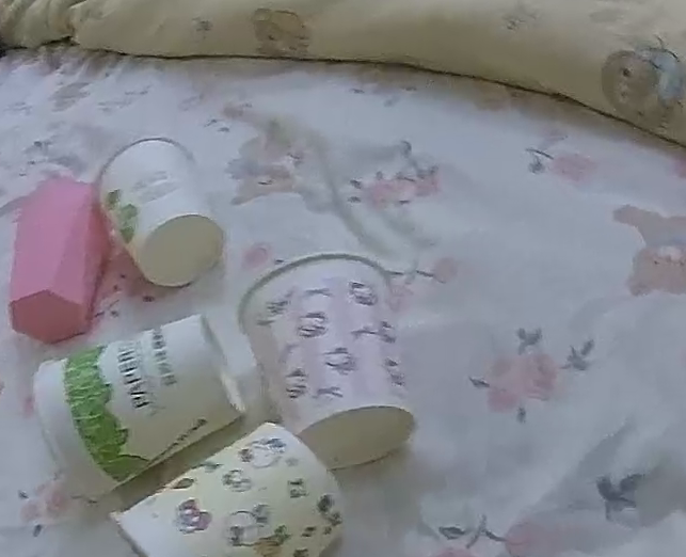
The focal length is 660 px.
- which is nearer, pixel x=340, y=161 or pixel x=352, y=324
Format: JSON
- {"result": "pixel x=352, y=324"}
- As seen in the photo, which lies farther from the camera: pixel x=425, y=192 or pixel x=474, y=499? Format: JSON
- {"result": "pixel x=425, y=192"}
- Which is closer to the camera if you compare pixel x=497, y=204 and pixel x=485, y=451? Format: JSON
- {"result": "pixel x=485, y=451"}
- Between pixel x=352, y=324 and pixel x=387, y=514, how far is it? Use mm. Format: JSON
- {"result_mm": 78}
